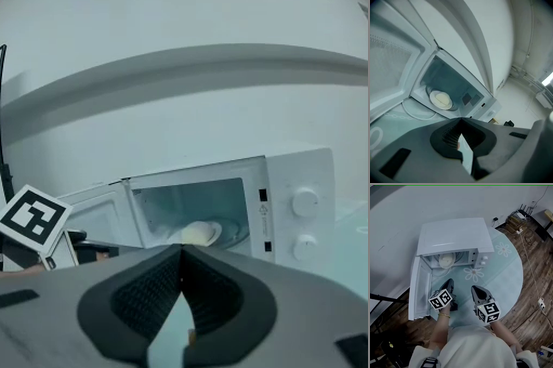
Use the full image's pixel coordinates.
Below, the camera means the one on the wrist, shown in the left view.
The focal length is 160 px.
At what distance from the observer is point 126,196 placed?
0.411 metres

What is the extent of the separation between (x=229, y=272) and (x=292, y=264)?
0.823 ft

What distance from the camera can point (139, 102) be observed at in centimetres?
71.2

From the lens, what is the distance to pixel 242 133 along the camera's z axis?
2.579 feet

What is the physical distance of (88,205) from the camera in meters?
0.331

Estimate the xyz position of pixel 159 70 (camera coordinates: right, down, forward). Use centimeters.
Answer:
(-12.2, -56.1, 69.4)

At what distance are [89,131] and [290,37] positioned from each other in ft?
3.846

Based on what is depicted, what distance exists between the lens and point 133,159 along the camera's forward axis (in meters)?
0.755

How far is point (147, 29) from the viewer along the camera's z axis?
51.5cm

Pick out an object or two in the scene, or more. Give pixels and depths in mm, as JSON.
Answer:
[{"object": "plate", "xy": [216, 234], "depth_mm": 406}]

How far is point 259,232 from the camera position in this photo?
0.950 ft

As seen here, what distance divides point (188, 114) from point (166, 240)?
1.898 ft

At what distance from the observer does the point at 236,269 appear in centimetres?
7.6

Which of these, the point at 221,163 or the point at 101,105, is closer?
the point at 221,163

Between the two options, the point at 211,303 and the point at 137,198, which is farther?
the point at 137,198

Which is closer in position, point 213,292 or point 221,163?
point 213,292

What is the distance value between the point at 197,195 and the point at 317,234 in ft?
1.447

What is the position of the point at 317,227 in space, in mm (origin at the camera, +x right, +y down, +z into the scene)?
(199, 72, 207)
